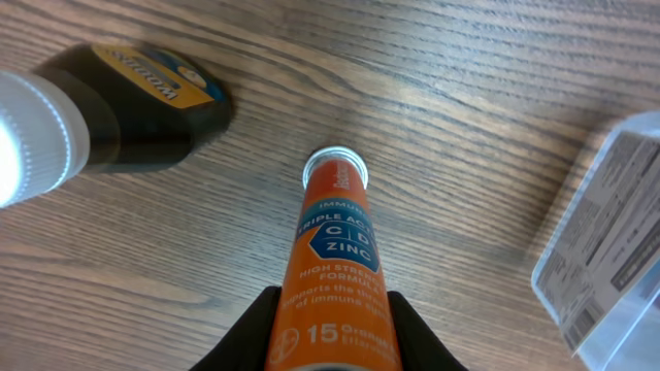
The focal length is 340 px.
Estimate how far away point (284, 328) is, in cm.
7.0
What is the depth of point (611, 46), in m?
0.154
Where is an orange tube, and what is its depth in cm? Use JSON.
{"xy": [333, 334], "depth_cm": 6.4}
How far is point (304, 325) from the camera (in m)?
0.067
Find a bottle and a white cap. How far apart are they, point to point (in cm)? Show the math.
Bottle: at (116, 108), depth ≈ 9.9 cm
White cap: at (44, 133), depth ≈ 7.6 cm
Gap in the image plane ≈ 1.1 cm
Depth gap = 9.9 − 7.6 = 2.3 cm
Total distance = √(gap in the image plane² + depth gap²) = √(1.1² + 2.3²) = 2.5 cm
